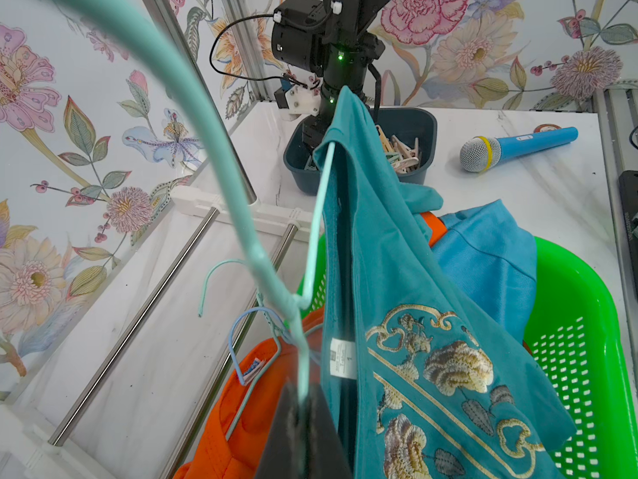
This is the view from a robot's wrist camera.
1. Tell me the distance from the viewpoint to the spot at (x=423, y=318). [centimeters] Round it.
22 cm
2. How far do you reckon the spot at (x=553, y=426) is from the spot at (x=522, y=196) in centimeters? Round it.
32 cm
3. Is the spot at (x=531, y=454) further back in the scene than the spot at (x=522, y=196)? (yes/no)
no
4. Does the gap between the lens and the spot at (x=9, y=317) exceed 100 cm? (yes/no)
no
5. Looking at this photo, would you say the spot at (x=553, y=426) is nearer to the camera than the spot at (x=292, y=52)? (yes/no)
yes
